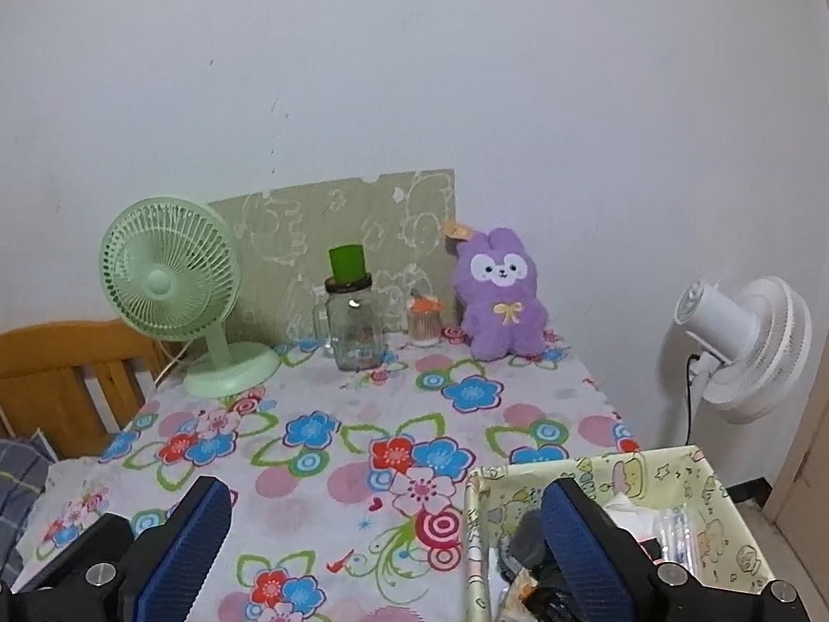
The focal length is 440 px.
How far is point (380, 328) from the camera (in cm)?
67.3
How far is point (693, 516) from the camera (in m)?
0.264
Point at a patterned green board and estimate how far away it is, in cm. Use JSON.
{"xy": [346, 231], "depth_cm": 72.3}
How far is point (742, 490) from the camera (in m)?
1.028
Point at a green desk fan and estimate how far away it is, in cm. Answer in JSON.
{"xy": [174, 294], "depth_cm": 53.5}
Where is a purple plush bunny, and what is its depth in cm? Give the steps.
Location: (502, 294)
Opposite edges: (459, 301), (537, 288)
Span in the image = √((537 − 459)² + (301 − 288)²) = 79 px
Actual span ≈ 12.6 cm
Depth = focal length × actual span ÷ span in the image = 440 × 12.6 ÷ 79 = 70.2 cm
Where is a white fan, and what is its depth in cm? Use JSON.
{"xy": [746, 345], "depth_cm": 57.7}
